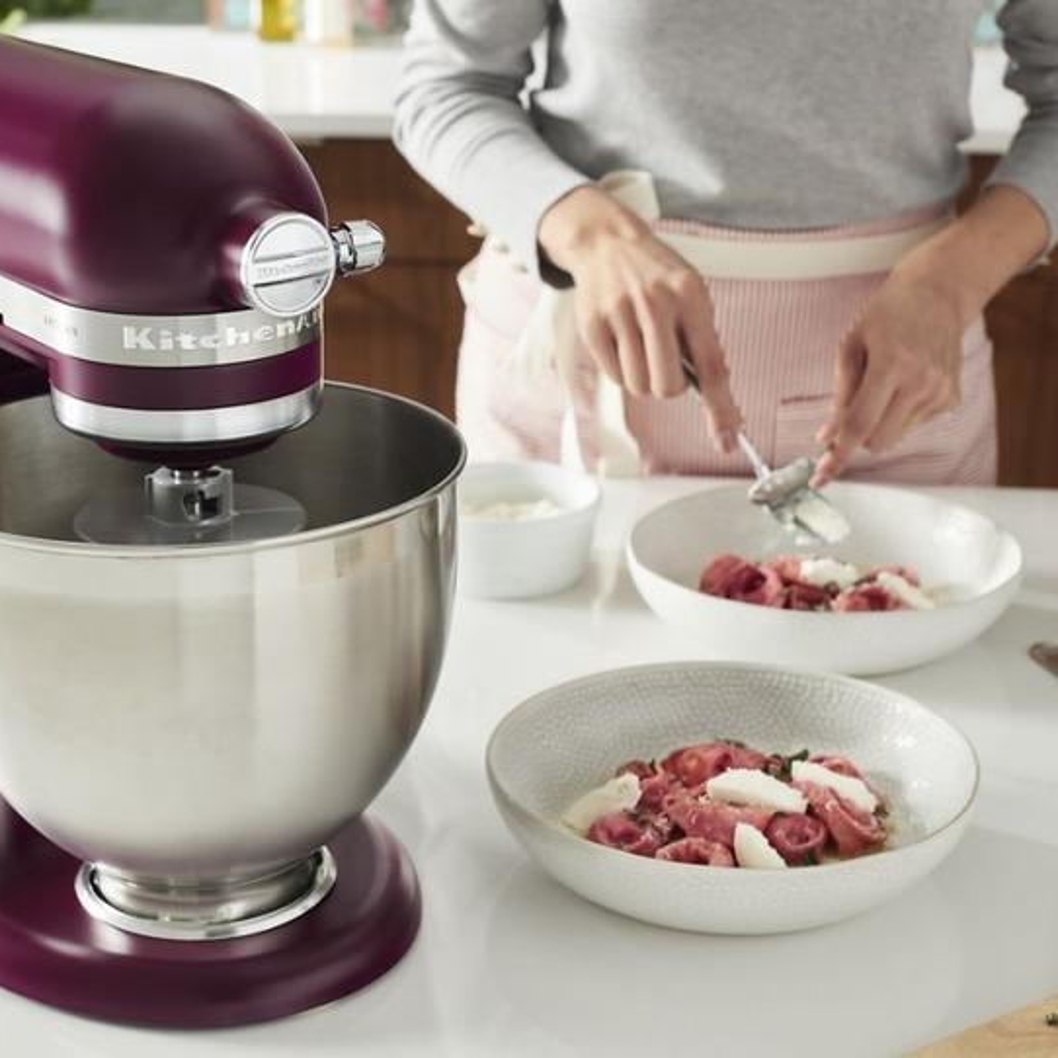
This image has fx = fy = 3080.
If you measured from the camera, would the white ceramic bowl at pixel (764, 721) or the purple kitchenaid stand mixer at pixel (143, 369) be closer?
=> the purple kitchenaid stand mixer
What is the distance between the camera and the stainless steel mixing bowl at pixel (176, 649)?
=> ~1.19 m
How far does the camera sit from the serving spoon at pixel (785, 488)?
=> ~1.73 m
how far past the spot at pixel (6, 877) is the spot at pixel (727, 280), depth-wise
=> ~0.68 m
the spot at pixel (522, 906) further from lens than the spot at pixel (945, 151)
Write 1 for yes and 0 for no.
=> 0
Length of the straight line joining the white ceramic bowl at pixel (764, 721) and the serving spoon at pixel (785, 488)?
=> ~0.29 m
